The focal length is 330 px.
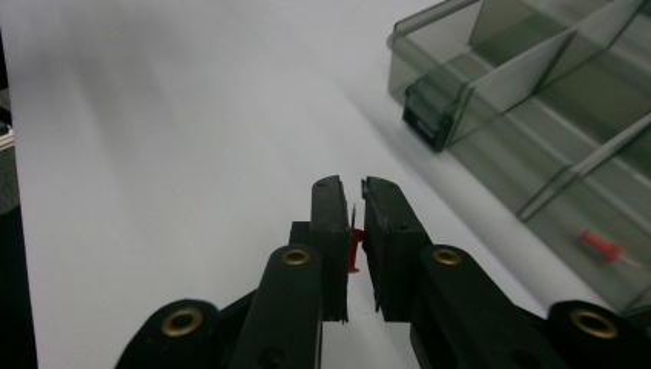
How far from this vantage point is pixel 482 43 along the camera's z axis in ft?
0.624

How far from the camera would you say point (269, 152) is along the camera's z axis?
0.173m

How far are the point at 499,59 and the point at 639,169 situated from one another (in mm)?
86

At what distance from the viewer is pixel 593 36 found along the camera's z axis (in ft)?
0.552

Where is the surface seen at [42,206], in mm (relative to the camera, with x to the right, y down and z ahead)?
(-140, 11, 164)

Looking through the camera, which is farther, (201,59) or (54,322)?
(201,59)

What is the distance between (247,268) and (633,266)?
137 millimetres

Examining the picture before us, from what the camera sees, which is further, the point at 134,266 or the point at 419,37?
the point at 419,37

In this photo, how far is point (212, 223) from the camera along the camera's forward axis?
0.154 meters

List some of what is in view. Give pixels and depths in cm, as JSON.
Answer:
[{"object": "red push pin", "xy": [602, 246], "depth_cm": 11.4}]

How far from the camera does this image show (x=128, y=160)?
0.576 feet

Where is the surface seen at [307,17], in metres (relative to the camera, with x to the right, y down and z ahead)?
(-0.012, -0.115, 0.230)

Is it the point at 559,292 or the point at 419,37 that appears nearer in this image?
the point at 559,292

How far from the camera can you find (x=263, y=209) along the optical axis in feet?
0.511

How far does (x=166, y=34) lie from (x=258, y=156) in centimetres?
13.0

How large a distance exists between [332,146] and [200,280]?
88 mm

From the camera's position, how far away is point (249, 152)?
17.3 cm

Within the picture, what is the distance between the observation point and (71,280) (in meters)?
0.144
